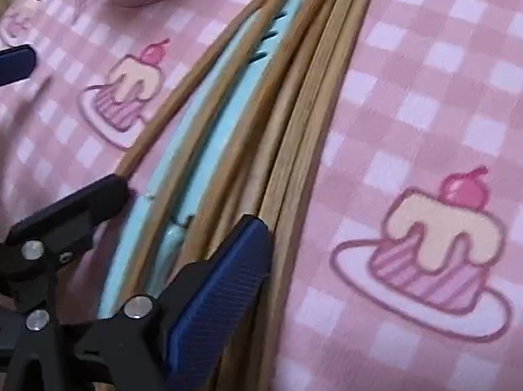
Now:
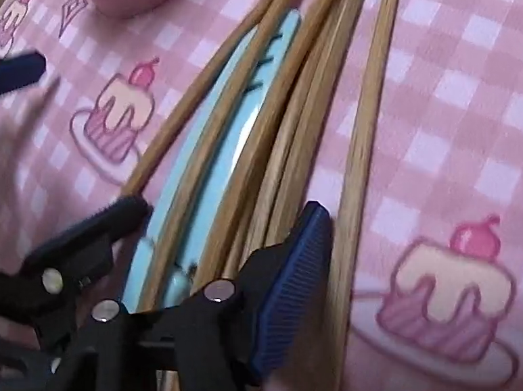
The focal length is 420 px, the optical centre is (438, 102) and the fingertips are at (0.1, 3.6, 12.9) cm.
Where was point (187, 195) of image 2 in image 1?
[187, 154]
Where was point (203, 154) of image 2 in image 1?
[205, 117]
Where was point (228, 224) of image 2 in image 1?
[224, 180]
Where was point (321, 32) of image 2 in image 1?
[320, 11]
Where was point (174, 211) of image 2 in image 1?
[174, 169]
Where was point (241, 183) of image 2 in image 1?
[239, 143]
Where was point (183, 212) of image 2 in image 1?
[182, 169]
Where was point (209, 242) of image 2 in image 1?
[206, 196]
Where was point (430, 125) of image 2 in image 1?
[420, 88]
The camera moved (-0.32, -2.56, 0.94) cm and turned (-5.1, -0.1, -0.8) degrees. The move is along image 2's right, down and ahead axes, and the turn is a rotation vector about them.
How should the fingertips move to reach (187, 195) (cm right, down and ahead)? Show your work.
In image 1: (187, 154)
Lens distortion: too large to triangulate
Depth by eye ≈ 11.6 cm
Right of the camera ≈ -8.2 cm
Down from the camera ≈ 3.0 cm
From the fingertips = (right, down, depth) - fingertips = (-8.2, 3.0, 11.6) - (0.1, 3.6, 12.9) = (-8.3, -0.6, -1.3) cm
Between the fingers? no
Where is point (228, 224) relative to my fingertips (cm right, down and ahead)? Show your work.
In image 1: (224, 180)
Lens distortion: too large to triangulate
Depth by eye ≈ 11.3 cm
Right of the camera ≈ -6.4 cm
Down from the camera ≈ 3.7 cm
From the fingertips = (right, down, depth) - fingertips = (-6.4, 3.7, 11.3) - (0.1, 3.6, 12.9) = (-6.5, 0.1, -1.6) cm
Between the fingers? no
